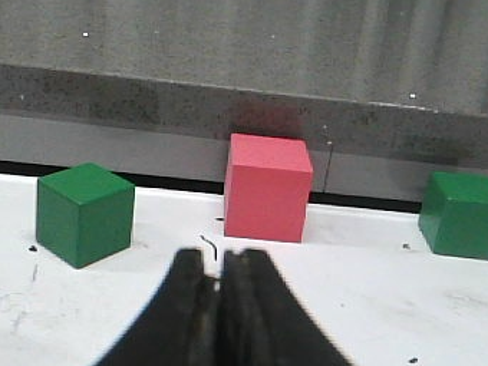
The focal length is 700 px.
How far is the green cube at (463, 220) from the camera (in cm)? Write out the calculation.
Physical span: about 6.7 cm
Edge pixels: (459, 255), (469, 173)
Span in the image = sqrt((469 - 459)^2 + (255 - 173)^2) = 83 px
Depth = focal length * physical span / span in the image = 700 * 6.7 / 83 = 56.5 cm
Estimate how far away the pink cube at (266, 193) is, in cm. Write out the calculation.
Physical span: about 8.0 cm
Edge pixels: (262, 238), (272, 137)
Span in the image = sqrt((272 - 262)^2 + (238 - 137)^2) = 101 px
Depth = focal length * physical span / span in the image = 700 * 8.0 / 101 = 55.4 cm
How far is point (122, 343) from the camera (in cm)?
8.7
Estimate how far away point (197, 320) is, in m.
0.097
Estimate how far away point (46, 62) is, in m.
0.560
